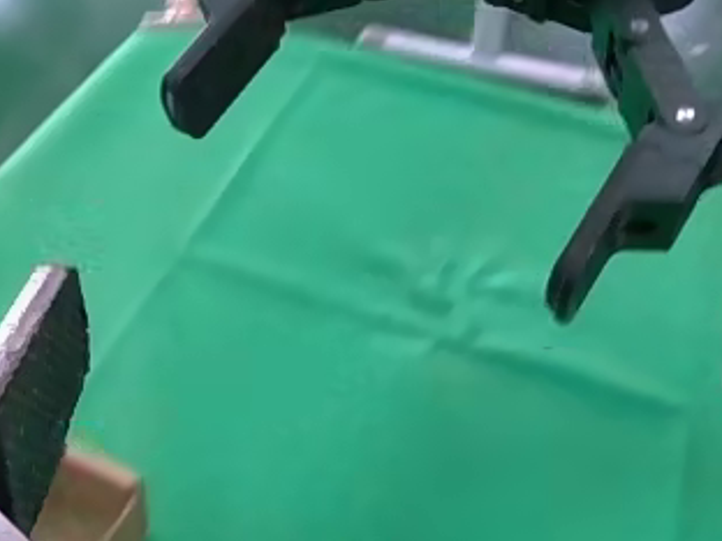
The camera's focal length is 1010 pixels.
### How far is it from point (339, 142) over to point (406, 128)?
(A) 0.034 meters
(B) 0.059 meters
(B) 0.059 meters

### How much distance separates the camera from point (339, 142)?
(A) 2.336 meters
(B) 1.346 meters
(C) 4.055 meters
(D) 0.775 meters
(D) 0.775 meters

### Which sits closer to the camera, point (156, 537) or point (406, 128), in this frame?
(A) point (406, 128)
(B) point (156, 537)
(B) point (156, 537)

